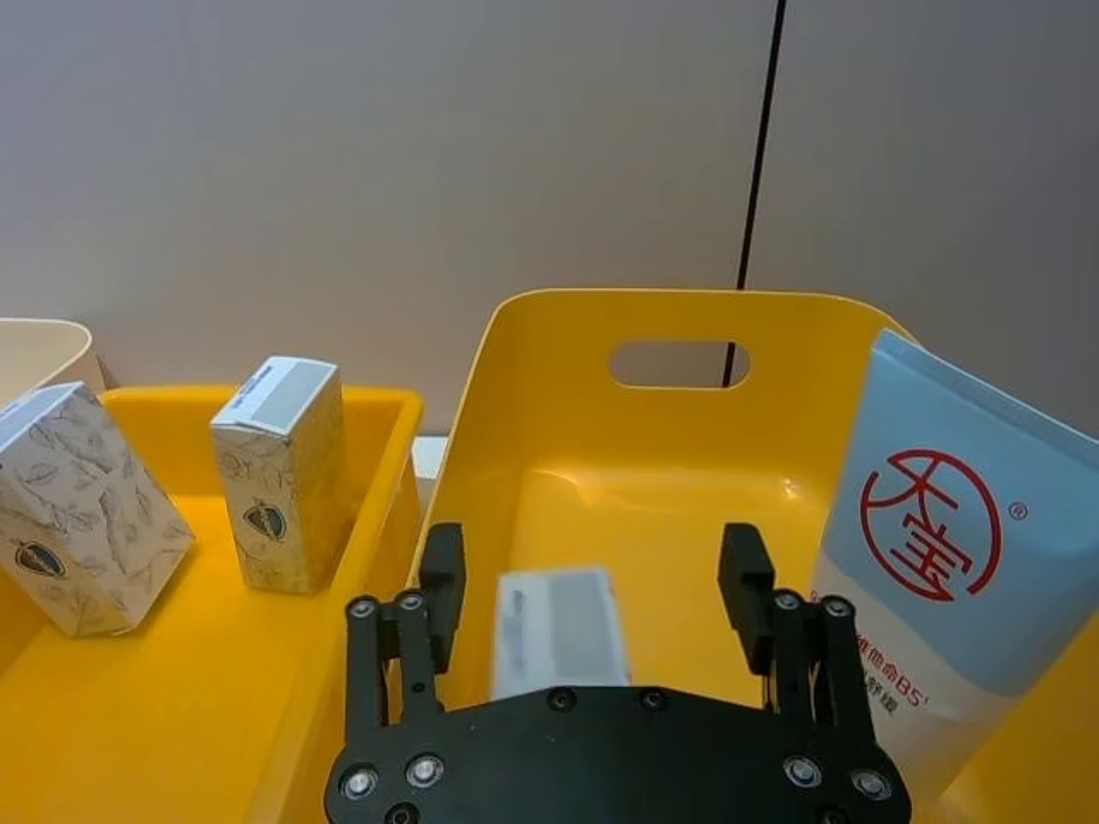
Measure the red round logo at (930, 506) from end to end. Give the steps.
Physical span ≈ 3.8 cm
Endpoints: (930, 450), (930, 599)
Span in the image = 599 − 450 = 149 px
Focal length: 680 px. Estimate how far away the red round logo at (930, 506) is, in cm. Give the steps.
Distance = focal length × physical span ÷ span in the image = 680 × 3.8 ÷ 149 = 17.3 cm
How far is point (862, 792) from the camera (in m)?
0.106
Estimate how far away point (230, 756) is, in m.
0.265
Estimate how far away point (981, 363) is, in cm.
41.3
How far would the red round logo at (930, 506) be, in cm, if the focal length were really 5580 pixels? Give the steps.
Distance = focal length × physical span ÷ span in the image = 5580 × 3.8 ÷ 149 = 142.3 cm
